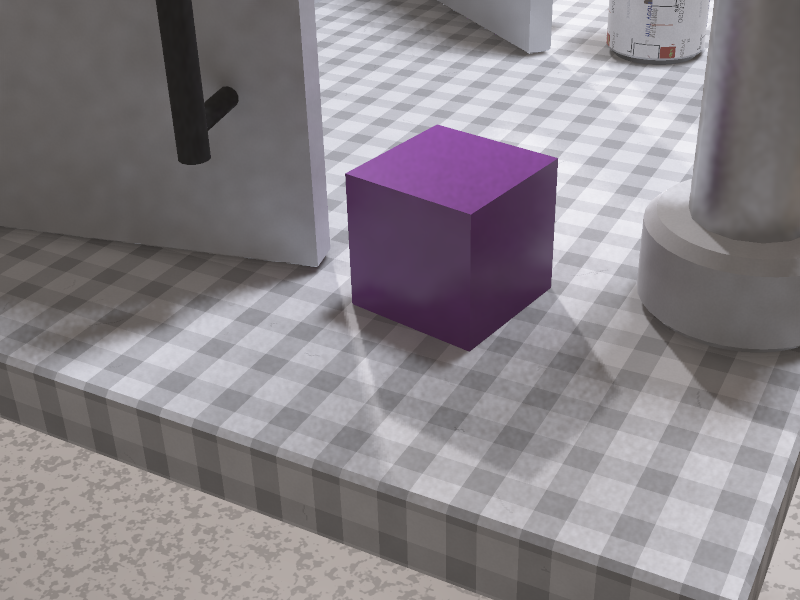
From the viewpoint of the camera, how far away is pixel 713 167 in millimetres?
352

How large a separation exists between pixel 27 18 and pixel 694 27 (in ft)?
1.144

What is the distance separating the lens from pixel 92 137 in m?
0.413

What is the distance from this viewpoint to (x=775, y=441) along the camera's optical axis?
1.066 feet

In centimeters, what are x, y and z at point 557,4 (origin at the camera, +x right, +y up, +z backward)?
(9.8, 18.4, -69.3)

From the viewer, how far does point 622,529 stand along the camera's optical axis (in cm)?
29.5

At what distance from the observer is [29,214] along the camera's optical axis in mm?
441

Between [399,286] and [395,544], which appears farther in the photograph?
[399,286]

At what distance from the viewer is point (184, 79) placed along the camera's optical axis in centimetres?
34.8

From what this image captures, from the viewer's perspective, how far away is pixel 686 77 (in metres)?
0.579

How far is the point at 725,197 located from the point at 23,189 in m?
0.264

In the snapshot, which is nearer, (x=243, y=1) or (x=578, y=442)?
(x=578, y=442)

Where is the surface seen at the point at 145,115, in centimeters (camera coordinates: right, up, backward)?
(-9.2, 6.7, -40.1)

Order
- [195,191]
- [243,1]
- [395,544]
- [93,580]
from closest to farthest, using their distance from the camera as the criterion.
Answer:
[395,544] → [243,1] → [195,191] → [93,580]

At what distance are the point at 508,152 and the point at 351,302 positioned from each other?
3.02 inches

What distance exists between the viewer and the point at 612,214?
0.450 metres

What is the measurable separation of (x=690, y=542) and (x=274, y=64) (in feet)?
0.671
